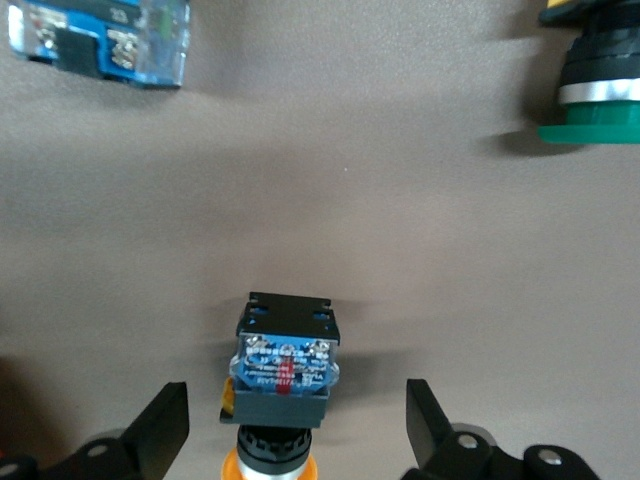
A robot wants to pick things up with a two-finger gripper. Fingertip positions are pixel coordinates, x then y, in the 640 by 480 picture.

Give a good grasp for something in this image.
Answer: [[206, 342], [357, 355]]

